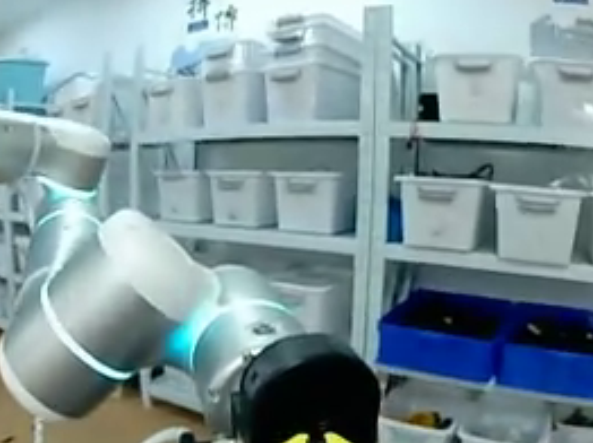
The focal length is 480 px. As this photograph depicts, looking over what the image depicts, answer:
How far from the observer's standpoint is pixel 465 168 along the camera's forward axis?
185.6cm

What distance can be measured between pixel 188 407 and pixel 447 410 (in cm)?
122.2

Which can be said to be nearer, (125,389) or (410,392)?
(410,392)

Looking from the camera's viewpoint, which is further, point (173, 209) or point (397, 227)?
point (173, 209)

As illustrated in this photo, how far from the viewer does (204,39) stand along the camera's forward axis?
8.506 ft

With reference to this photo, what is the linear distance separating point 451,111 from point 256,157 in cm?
112.0

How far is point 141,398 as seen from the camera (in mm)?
2339

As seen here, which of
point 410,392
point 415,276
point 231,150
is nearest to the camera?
point 410,392

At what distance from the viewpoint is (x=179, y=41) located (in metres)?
2.682

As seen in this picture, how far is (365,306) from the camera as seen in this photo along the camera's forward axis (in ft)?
5.467

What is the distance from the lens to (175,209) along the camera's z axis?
7.069 feet

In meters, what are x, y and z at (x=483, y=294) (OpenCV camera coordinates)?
(0.818, 0.313, 1.968)

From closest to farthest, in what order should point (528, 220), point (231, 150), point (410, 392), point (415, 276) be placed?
point (528, 220) < point (410, 392) < point (415, 276) < point (231, 150)

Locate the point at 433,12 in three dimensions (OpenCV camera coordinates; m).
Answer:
(0.609, -0.970, 1.979)

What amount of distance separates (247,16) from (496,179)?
61.85 inches

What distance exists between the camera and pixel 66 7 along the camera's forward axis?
3279 mm

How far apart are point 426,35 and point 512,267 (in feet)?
3.856

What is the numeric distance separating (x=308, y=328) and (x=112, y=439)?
43.11 inches

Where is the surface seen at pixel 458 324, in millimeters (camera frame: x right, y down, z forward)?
(641, 402, 1787)

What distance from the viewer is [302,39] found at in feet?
5.612

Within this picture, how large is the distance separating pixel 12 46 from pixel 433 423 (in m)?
4.522

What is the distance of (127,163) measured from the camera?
2.570m

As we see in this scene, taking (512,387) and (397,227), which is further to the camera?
(397,227)
